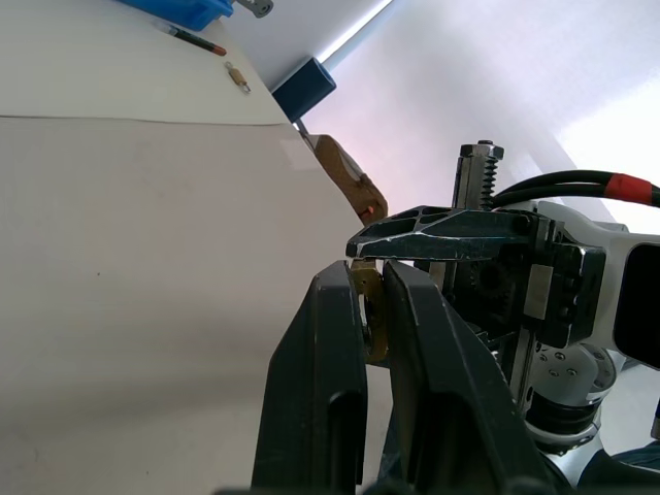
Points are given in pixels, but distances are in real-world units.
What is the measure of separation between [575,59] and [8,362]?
141.9 centimetres

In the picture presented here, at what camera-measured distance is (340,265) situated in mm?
96

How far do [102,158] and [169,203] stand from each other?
59 millimetres

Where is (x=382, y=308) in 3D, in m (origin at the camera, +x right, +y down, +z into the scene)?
(0.012, 0.014, 0.093)

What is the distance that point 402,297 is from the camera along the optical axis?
0.261ft

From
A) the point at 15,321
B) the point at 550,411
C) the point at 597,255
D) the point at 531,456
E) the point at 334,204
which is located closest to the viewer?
the point at 531,456

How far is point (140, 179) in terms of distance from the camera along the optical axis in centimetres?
32.3

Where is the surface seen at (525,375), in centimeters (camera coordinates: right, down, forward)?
(7.0, 4.6, 14.4)

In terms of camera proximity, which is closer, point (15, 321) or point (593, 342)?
point (593, 342)

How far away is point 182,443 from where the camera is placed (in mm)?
227

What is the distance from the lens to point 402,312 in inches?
3.01

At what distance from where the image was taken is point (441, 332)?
0.07 m

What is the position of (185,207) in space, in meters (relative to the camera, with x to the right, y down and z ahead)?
(-0.125, -0.035, 0.350)

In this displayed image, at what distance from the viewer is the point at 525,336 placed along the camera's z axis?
145 millimetres

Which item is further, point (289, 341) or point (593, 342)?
point (593, 342)

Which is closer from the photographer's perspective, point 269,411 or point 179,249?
point 269,411

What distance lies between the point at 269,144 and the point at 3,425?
478 millimetres

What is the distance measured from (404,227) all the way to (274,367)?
6.7 centimetres

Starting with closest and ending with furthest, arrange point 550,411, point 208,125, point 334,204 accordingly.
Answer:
1. point 550,411
2. point 208,125
3. point 334,204

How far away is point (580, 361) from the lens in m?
0.25

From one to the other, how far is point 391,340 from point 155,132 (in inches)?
14.25

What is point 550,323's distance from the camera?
0.14 m

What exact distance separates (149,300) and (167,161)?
155 mm
